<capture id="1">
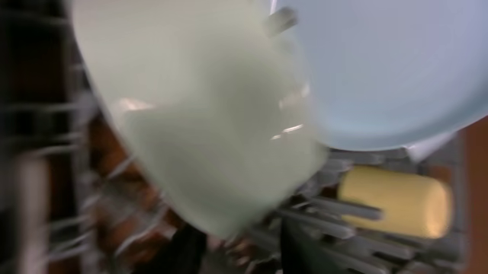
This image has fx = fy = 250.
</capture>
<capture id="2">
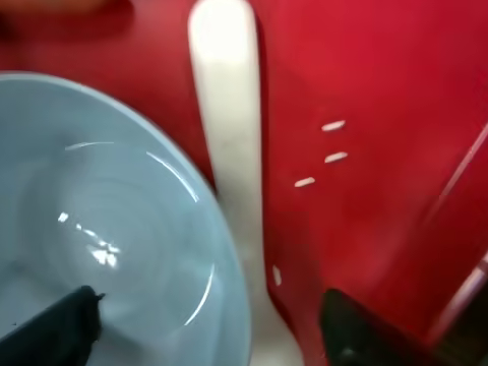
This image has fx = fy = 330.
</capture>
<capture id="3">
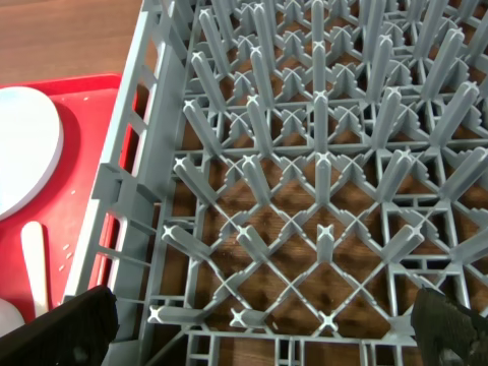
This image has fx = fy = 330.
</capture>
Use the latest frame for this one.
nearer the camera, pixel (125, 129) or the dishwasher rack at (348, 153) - pixel (125, 129)
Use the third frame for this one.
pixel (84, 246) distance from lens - 228 millimeters
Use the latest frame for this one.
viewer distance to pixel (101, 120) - 406 millimeters
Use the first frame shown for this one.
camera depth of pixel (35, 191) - 140 millimeters
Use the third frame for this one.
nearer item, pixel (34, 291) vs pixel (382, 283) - pixel (382, 283)
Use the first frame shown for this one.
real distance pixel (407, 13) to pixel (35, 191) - 259 millimeters
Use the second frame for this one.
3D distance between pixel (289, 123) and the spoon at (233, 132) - 20 millimeters
